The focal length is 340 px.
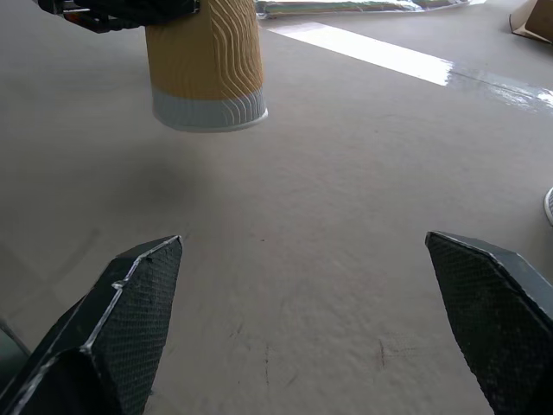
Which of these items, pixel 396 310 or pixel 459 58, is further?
pixel 459 58

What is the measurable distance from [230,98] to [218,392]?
0.472 ft

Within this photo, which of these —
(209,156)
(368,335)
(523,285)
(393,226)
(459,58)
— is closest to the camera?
(523,285)

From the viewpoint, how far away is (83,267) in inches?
6.76

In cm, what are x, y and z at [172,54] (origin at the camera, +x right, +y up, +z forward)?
(-5.3, 8.0, 17.8)

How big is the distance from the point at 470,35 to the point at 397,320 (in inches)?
15.01

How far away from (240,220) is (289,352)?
0.077m

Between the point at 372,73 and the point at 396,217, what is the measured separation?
0.577 ft

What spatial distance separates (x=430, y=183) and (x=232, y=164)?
0.127 meters

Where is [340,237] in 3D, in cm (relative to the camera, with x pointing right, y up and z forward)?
(3.6, -1.6, 18.6)

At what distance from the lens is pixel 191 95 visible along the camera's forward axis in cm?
18.6

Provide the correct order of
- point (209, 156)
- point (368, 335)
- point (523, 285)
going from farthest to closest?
1. point (209, 156)
2. point (368, 335)
3. point (523, 285)

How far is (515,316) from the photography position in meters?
0.064

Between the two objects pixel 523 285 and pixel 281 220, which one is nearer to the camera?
pixel 523 285

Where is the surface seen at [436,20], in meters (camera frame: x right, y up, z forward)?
(0.201, 0.230, 0.414)

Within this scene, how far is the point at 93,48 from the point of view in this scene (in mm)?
338

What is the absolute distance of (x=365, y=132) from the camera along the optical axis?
0.250m

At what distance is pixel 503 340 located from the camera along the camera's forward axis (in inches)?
2.65

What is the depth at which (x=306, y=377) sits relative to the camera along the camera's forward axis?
13.7cm

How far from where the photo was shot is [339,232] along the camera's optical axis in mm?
188

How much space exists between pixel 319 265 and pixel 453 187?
0.106 metres

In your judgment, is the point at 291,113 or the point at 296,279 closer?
the point at 296,279

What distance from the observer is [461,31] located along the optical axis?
39.4cm
